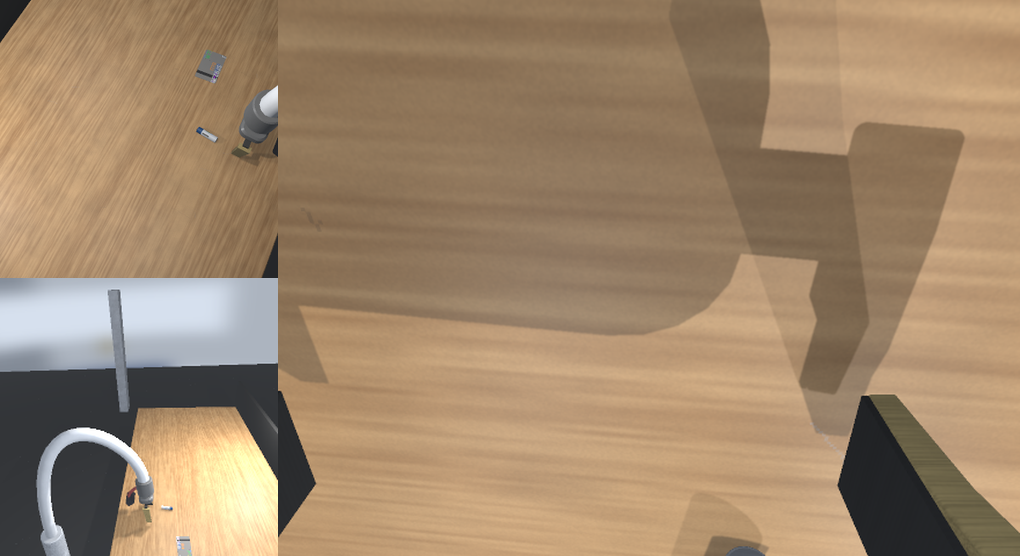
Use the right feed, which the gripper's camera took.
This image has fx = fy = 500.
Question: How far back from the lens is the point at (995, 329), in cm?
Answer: 8.7 centimetres

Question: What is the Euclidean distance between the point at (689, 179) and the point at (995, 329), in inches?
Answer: 2.4 inches

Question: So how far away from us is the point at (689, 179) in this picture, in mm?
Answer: 77 millimetres

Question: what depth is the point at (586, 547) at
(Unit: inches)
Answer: 5.4 inches

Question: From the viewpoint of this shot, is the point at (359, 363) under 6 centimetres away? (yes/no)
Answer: no

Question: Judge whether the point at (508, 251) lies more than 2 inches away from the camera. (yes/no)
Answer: yes

